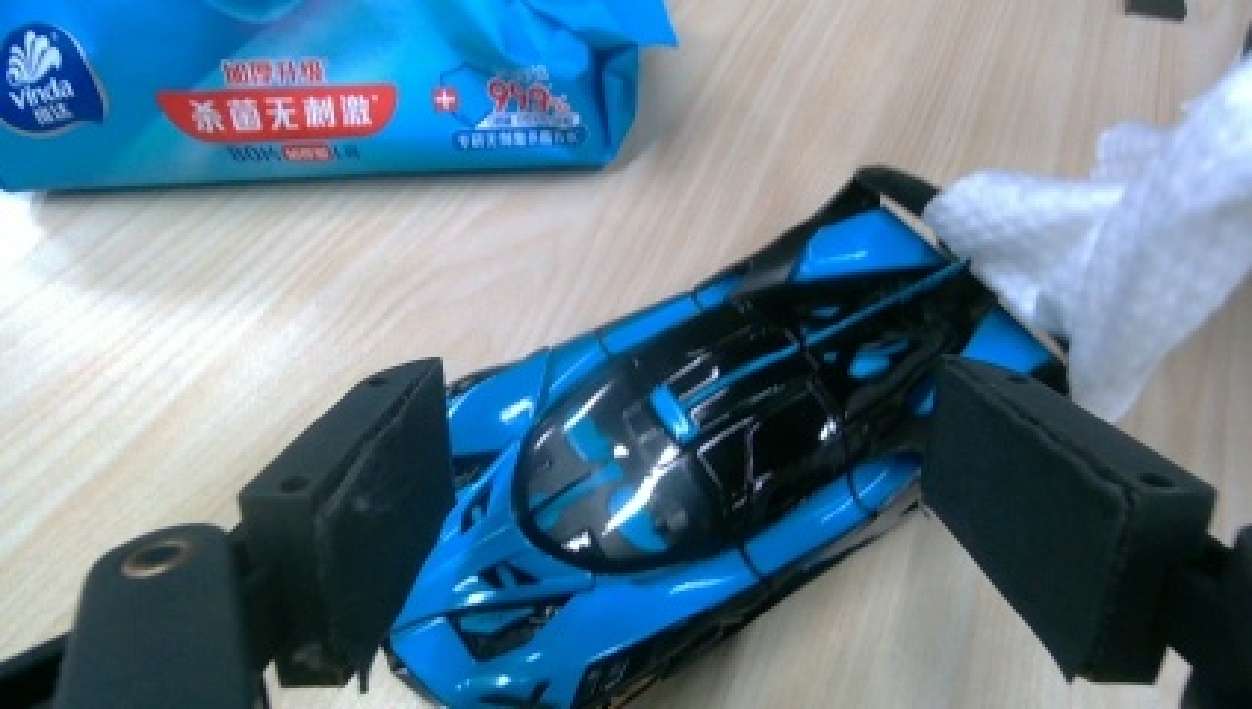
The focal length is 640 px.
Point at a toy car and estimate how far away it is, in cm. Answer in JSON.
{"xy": [689, 450], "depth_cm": 11.6}
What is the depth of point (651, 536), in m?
0.113
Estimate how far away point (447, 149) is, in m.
0.186
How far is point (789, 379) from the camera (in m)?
0.121
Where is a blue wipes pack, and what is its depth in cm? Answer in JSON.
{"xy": [181, 93], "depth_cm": 17.0}
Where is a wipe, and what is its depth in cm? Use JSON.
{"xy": [1061, 255], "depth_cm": 12.0}
